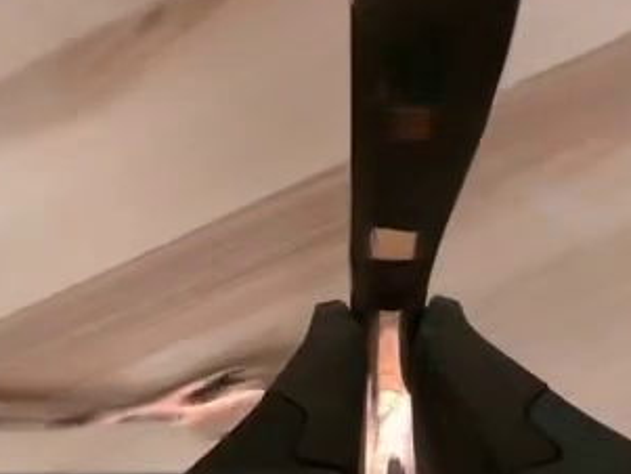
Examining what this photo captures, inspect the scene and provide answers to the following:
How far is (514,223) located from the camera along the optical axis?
0.519 ft

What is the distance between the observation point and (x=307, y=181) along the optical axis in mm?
148

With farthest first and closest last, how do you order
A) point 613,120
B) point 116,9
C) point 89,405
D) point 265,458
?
point 89,405 > point 613,120 > point 116,9 > point 265,458

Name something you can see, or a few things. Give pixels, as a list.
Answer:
- copper knife [380, 454]

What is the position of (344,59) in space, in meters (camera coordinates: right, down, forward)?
(0.006, -0.036, 0.137)

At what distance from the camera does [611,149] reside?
0.498ft

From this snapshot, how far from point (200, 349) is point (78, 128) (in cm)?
6.0

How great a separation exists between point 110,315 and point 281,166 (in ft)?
0.178

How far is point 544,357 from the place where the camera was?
178mm

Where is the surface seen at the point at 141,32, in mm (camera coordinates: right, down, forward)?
(-34, -40, 130)

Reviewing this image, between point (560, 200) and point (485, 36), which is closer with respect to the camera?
point (485, 36)

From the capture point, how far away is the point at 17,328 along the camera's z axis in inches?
6.22

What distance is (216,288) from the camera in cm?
15.8

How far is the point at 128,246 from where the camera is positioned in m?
0.151

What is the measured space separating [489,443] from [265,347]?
0.108 metres

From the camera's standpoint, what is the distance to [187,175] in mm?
145

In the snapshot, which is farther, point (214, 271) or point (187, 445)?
point (187, 445)
